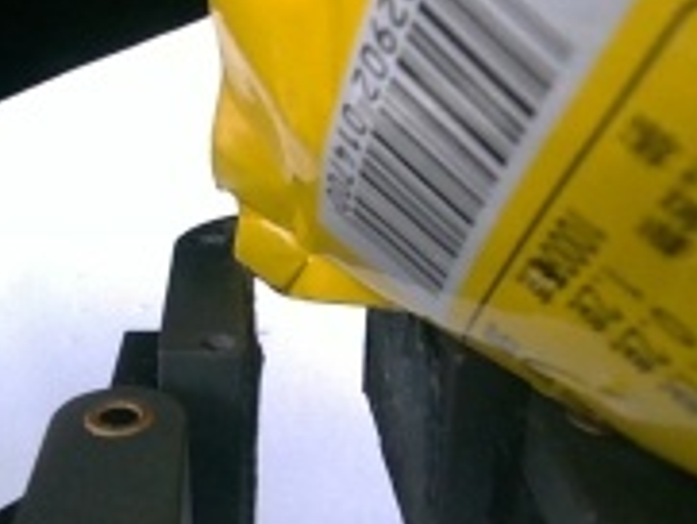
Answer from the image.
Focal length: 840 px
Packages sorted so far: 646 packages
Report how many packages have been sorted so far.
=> 646 packages
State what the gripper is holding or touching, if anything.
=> The dark gripper appears to be touching or holding a shiny yellow package.
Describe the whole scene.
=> A shiny yellow package with a barcode and dark printed text fills the upper right of the view. Dark gripper fingers, one with a brass-coloured ring around a hole, reach in from the bottom. Behind them is a bright white surface, with a black area in the upper left corner.
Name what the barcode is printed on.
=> The yellow package
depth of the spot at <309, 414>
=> Roughly 25.2 centimeters.
